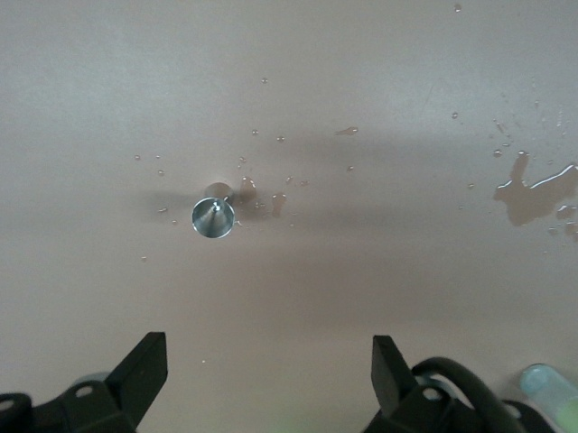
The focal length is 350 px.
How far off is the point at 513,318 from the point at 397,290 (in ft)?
0.802

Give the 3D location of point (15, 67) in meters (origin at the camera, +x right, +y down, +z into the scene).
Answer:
(-0.338, -0.188, 0.426)

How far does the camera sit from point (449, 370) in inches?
5.97

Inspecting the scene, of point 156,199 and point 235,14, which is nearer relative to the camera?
point 235,14

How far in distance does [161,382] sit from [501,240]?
1.986 feet

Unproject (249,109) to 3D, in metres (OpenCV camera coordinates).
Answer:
(-0.057, -0.151, 0.476)

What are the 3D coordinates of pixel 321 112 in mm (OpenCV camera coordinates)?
(41, -151, 489)

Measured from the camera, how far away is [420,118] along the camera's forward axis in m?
0.511

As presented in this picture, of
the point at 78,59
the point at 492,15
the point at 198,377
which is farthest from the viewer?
the point at 198,377

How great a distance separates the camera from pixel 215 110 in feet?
1.543

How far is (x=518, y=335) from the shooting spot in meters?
0.654

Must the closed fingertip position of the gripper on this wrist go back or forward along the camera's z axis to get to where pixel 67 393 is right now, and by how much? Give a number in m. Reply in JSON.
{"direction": "back", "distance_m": 0.062}

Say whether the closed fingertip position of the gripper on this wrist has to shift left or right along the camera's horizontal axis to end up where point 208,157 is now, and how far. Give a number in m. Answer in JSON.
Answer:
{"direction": "left", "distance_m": 0.106}

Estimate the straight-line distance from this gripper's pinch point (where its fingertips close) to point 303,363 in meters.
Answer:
0.481

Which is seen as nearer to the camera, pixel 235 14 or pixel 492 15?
pixel 235 14

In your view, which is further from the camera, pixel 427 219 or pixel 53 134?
pixel 427 219

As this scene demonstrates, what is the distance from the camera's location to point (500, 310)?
63.2cm

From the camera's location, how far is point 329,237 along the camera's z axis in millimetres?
545

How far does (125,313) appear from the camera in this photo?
0.536 m

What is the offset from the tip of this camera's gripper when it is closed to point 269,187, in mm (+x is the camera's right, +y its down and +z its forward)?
(-22, -111, 346)

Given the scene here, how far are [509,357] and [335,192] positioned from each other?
48.9 centimetres

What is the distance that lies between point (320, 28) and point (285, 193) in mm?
226

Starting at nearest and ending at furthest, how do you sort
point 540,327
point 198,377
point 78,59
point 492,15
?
1. point 78,59
2. point 492,15
3. point 198,377
4. point 540,327

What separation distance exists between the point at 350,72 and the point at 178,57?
22.9 centimetres

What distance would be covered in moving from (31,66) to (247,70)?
265 mm

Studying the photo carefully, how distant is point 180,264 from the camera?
1.724ft

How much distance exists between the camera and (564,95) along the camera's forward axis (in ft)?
1.742
